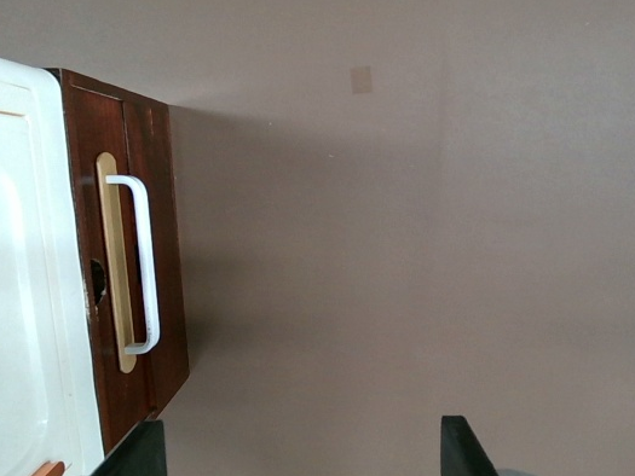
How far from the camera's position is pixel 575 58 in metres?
0.505

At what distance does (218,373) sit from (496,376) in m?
0.355

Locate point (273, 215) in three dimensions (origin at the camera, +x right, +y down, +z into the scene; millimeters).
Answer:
(-52, -26, 564)

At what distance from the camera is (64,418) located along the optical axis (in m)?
0.364

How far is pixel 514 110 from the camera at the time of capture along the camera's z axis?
0.519 metres

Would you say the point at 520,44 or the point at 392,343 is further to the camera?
the point at 392,343

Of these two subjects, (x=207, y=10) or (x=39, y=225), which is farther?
(x=207, y=10)

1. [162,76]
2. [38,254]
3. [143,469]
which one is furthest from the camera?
[162,76]

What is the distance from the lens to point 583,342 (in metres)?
0.559

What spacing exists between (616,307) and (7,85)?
2.087ft

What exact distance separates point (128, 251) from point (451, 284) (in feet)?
1.183

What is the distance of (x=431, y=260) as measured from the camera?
1.825 feet

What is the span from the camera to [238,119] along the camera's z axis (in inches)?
21.59

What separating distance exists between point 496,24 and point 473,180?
6.63 inches

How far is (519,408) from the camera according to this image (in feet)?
1.906

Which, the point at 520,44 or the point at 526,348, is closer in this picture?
the point at 520,44

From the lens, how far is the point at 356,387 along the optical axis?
0.593 meters

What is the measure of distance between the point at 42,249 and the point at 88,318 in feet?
0.254

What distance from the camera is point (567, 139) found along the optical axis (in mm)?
519

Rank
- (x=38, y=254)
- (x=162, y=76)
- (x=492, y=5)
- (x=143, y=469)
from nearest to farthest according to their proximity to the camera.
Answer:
(x=143, y=469)
(x=38, y=254)
(x=492, y=5)
(x=162, y=76)

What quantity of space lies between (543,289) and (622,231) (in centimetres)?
11.0

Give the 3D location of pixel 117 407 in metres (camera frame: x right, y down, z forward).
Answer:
(-0.185, 0.158, 0.436)

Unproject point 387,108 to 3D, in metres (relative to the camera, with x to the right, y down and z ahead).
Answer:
(0.079, -0.147, 0.531)
